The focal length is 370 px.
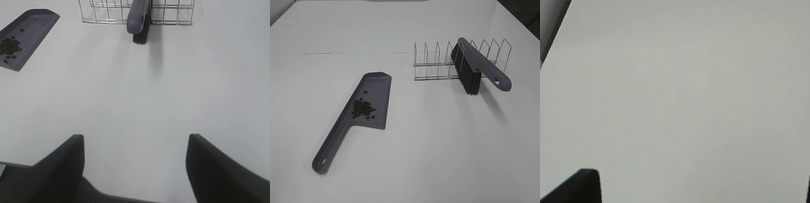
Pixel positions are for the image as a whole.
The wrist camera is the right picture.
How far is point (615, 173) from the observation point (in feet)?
1.435

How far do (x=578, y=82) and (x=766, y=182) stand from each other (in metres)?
0.298

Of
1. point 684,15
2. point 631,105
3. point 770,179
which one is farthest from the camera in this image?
point 684,15

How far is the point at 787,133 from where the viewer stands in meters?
0.446

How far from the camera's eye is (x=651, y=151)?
17.73 inches

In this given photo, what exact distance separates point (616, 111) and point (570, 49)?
154 millimetres

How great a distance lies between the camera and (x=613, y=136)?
0.470 meters

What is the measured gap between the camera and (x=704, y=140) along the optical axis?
45.3 cm

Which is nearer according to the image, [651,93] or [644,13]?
[651,93]

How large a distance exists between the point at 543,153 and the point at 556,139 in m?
0.022

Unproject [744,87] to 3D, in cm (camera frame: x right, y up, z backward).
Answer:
(9.6, 2.0, -50.1)

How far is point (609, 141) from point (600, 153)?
0.019m

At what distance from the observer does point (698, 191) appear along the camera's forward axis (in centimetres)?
41.0

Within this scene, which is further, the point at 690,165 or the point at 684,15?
the point at 684,15

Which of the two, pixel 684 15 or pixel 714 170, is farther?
pixel 684 15

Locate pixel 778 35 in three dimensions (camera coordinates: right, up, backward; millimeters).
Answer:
(160, 102, -560)

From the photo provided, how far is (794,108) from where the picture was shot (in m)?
0.469

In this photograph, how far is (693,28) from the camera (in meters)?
0.589

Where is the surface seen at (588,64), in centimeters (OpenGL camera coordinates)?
(-12.8, 5.4, -56.0)

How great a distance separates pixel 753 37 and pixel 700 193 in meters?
0.271

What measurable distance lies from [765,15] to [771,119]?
0.212 metres

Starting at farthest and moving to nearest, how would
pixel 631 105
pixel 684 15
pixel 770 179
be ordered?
pixel 684 15, pixel 631 105, pixel 770 179

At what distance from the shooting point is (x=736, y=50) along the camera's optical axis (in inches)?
21.60
